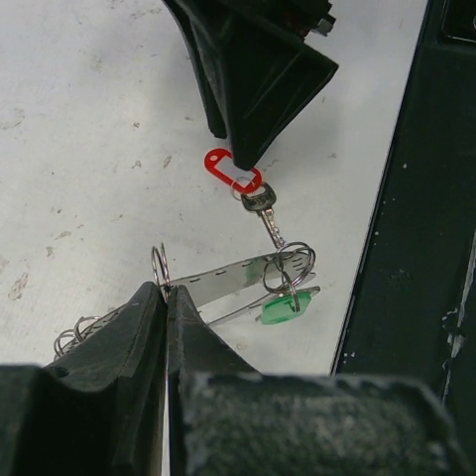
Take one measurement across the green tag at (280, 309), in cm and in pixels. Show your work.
Actual size ≈ 3.4 cm
Edge pixels: (262, 315), (310, 300)
Apparent size = sqrt((310 - 262)^2 + (315 - 300)^2) = 50 px
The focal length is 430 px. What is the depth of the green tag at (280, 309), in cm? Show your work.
Depth = focal length * actual size / apparent size = 430 * 3.4 / 50 = 29.2 cm
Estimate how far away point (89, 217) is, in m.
0.330
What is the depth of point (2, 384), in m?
0.033
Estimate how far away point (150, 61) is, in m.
0.373
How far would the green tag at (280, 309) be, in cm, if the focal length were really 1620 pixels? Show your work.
Depth = focal length * actual size / apparent size = 1620 * 3.4 / 50 = 110.2 cm
